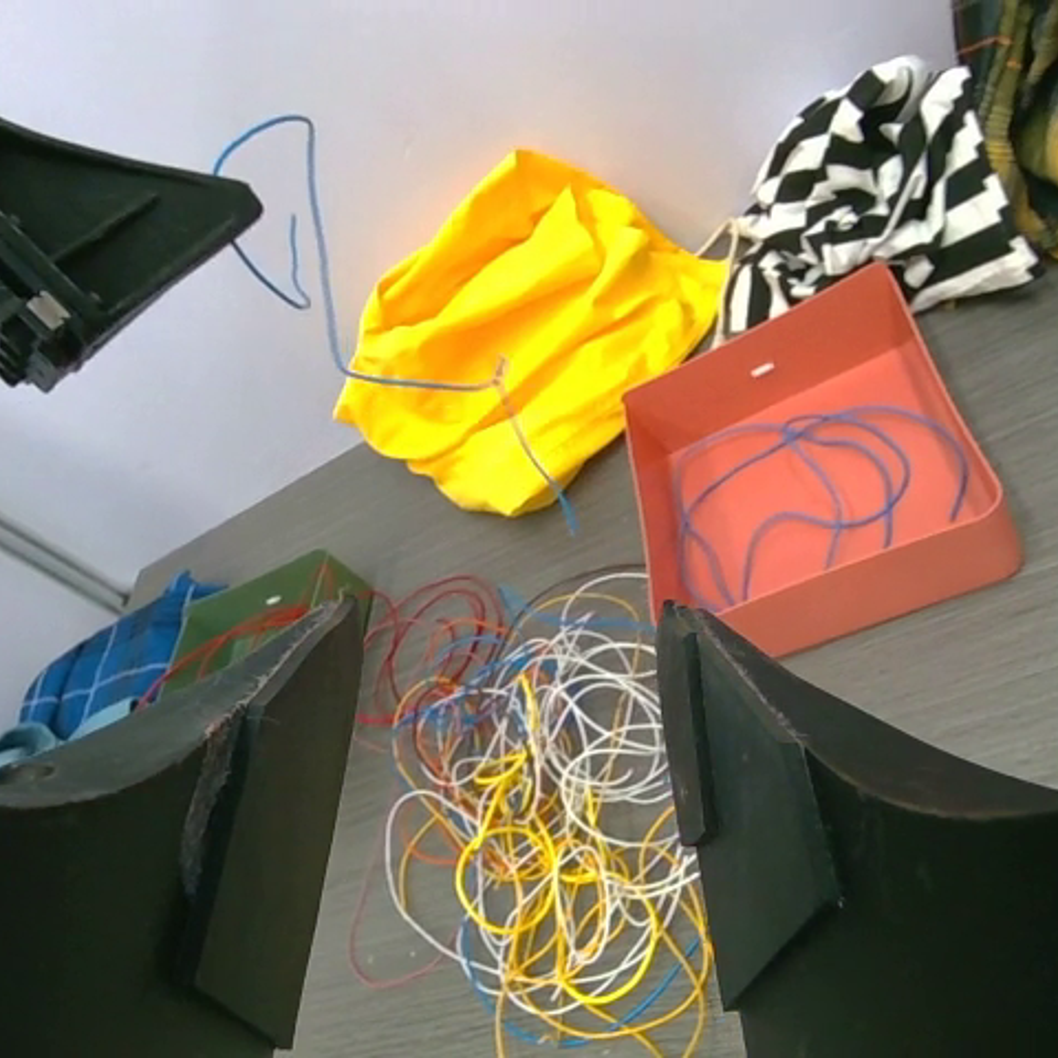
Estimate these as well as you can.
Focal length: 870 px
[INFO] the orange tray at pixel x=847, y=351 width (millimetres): 202
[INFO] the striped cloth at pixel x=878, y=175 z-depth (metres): 0.523
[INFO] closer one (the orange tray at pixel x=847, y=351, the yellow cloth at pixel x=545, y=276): orange tray
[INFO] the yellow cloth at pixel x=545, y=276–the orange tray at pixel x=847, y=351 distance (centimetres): 22.8
